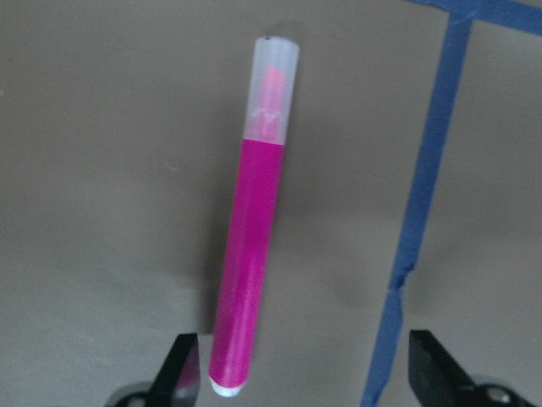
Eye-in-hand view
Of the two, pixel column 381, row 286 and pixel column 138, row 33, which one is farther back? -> pixel column 381, row 286
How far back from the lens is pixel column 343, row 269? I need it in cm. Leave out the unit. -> 16.2
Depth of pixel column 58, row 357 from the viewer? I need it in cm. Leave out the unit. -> 15.7
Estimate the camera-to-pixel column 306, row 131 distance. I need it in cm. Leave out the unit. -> 15.3
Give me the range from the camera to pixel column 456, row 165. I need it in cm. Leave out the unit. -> 16.0
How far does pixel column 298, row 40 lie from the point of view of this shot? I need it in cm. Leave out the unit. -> 14.8
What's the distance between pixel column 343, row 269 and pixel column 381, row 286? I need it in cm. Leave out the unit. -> 1.8
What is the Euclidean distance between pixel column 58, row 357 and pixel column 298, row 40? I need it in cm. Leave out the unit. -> 15.6
